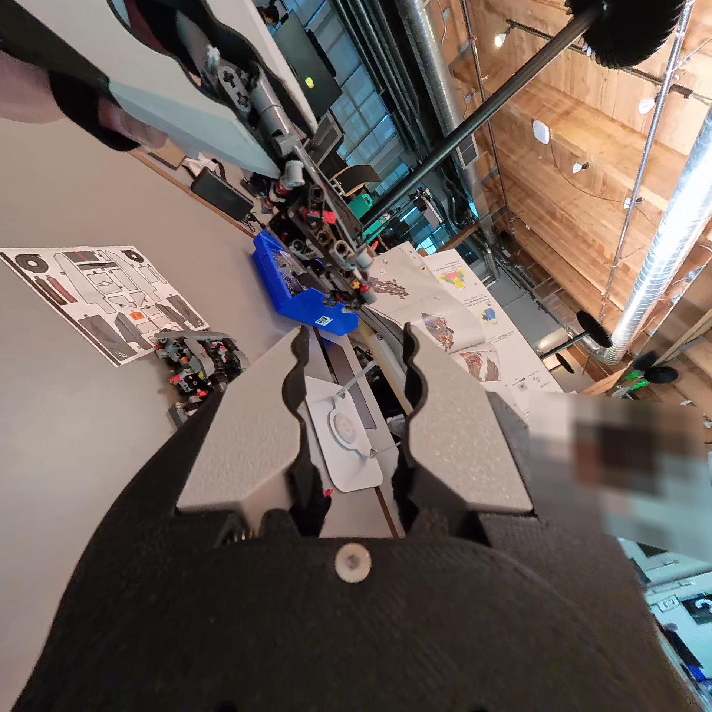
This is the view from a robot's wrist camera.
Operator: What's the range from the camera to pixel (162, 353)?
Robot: 355 mm
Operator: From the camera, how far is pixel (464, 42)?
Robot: 4520 mm
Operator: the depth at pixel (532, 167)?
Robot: 4832 mm
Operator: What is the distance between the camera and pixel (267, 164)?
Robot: 134 mm
